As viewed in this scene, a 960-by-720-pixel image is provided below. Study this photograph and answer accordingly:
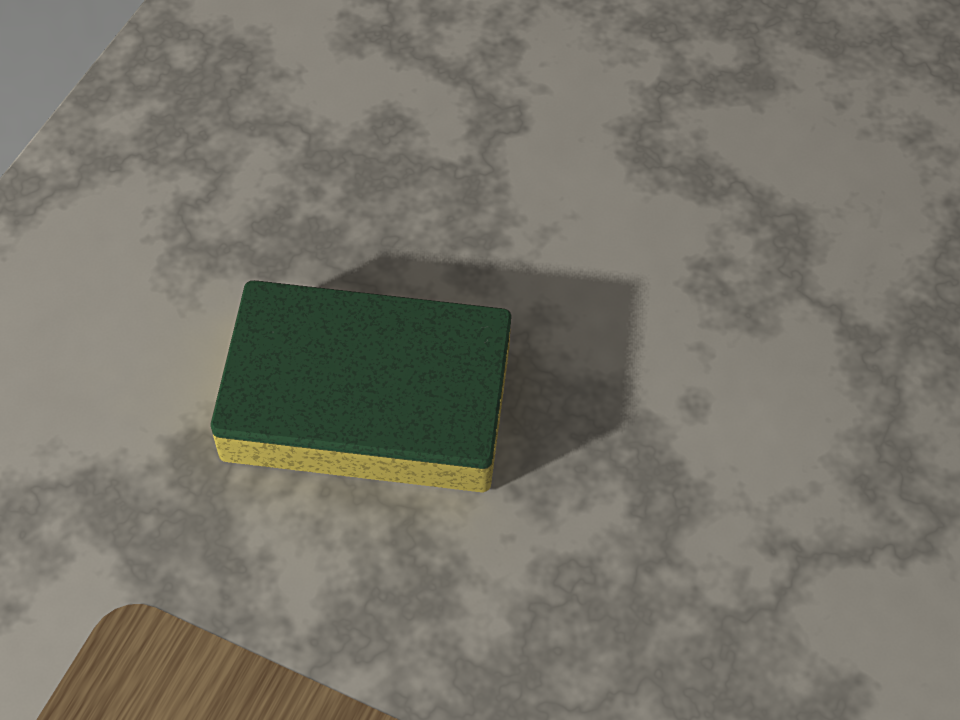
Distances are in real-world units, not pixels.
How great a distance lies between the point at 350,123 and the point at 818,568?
0.862ft

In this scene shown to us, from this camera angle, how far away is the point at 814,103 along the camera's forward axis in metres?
0.644

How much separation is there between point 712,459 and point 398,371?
119 millimetres

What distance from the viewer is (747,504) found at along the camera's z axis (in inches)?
21.51

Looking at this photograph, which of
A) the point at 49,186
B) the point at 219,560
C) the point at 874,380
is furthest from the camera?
the point at 49,186

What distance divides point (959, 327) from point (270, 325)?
263 millimetres

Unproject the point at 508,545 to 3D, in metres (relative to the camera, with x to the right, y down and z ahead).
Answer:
(0.010, 0.065, 0.537)

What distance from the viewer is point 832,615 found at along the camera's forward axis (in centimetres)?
52.5

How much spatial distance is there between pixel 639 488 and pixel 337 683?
0.128 meters

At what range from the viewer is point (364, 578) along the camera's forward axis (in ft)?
1.736

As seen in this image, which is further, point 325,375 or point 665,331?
point 665,331

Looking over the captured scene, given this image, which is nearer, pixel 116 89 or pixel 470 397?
pixel 470 397

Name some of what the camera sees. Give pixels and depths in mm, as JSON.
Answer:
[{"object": "sponge", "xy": [363, 386], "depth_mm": 540}]

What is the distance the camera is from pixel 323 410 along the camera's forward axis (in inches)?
21.03

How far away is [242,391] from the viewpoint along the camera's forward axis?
53.8cm

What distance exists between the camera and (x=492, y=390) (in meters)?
0.540

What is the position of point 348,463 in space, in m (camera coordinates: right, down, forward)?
(-0.046, 0.037, 0.538)

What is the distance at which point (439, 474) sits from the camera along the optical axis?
0.537 meters
